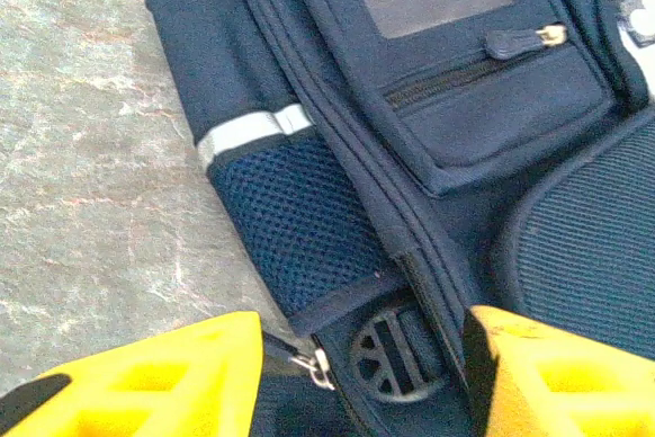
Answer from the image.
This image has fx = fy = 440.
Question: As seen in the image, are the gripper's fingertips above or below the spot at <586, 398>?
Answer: above

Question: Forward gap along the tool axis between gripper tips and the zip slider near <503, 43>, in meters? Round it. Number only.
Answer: 0.12

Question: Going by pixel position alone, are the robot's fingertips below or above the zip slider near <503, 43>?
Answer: below

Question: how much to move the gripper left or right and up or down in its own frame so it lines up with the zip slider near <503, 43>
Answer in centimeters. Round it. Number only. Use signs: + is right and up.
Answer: (6, 4)

